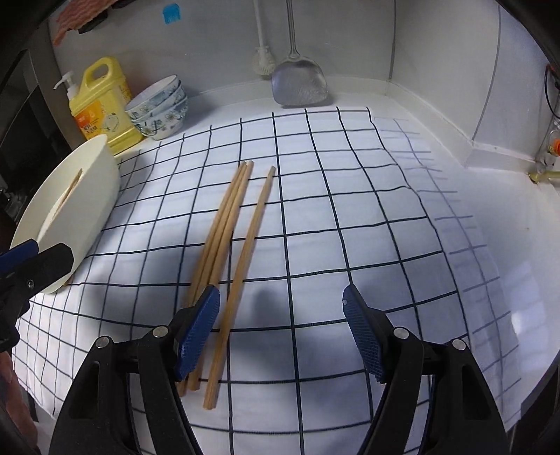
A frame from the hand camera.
Please estimate how far the point at (159, 329) lies from the point at (456, 292). Use cm.
The estimated distance from the point at (456, 292) to the point at (159, 329) is 20.7 centimeters.
Depth of the point at (159, 329) from the viewer (cm)?
The z-distance from the camera to the point at (159, 329) is 7.1 centimeters.
Compared with the point at (456, 292), is the point at (245, 420) farther from the camera?
no
I'd like the distance from the camera to the point at (209, 98). Use cm.
The range from the camera to the point at (209, 98) is 35.9 centimeters.
Estimate depth: the point at (329, 163). Use cm.
The camera sees the point at (329, 163) at a depth of 22.9 centimeters.
